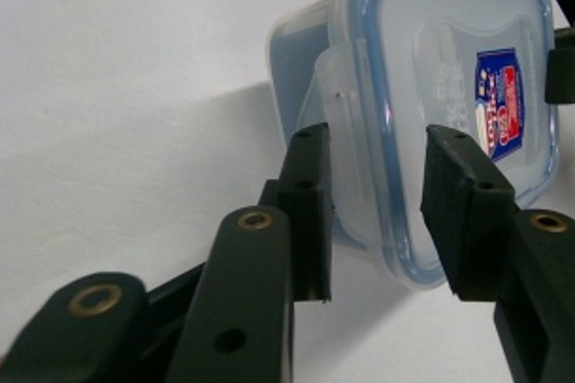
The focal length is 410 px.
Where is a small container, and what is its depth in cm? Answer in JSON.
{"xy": [415, 51], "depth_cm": 10.4}
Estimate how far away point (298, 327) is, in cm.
13.4
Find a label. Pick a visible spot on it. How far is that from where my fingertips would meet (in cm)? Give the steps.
Where the fingertips would meet: at (368, 152), depth: about 10.8 cm
Label: at (498, 82), depth: about 13.7 cm
Forward = object depth - fingertip depth = 13.7 - 10.8 = 2.9 cm
Right of the fingertips: about 4.5 cm
Down from the fingertips: about -2.5 cm
Total distance = sqrt(forward^2 + right^2 + down^2) = sqrt(2.9^2 + 4.5^2 + (-2.5)^2) = 5.9 cm
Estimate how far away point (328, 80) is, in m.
0.097
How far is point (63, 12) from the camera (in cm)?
12.1
